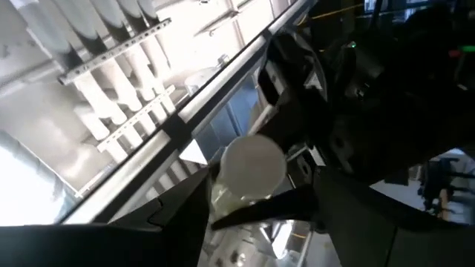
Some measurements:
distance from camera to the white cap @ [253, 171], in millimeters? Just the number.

98

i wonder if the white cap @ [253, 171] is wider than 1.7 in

nope

